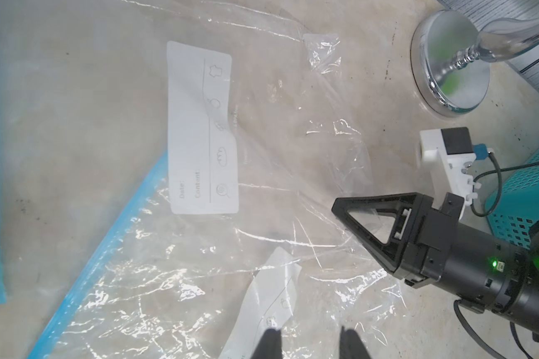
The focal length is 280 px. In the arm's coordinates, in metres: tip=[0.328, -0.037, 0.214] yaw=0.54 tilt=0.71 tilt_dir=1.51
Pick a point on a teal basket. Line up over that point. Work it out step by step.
Teal basket: at (523, 206)
Spot straight below the gripper: (212, 253)
Offset right in the image ≈ 0.393 m
Offset up in the image ≈ 0.039 m
Image right, in the arm's axes = (cos(yaw), sin(yaw)) = (cos(0.54), sin(0.54)) = (0.858, 0.514)
Image up, in the arm's axes = (-sin(yaw), cos(yaw)) = (-0.514, 0.858)
Move = offset right * image right + offset up * image up = 0.393 * (0.858, 0.514) + 0.039 * (-0.514, 0.858) = (0.317, 0.235) m
New position = tip + move = (0.328, -0.037) + (0.317, 0.235) = (0.645, 0.198) m
Length of the move = sqrt(0.317^2 + 0.235^2) = 0.395 m
Lined up already (within 0.02 m)? 0.395 >= 0.02, so no
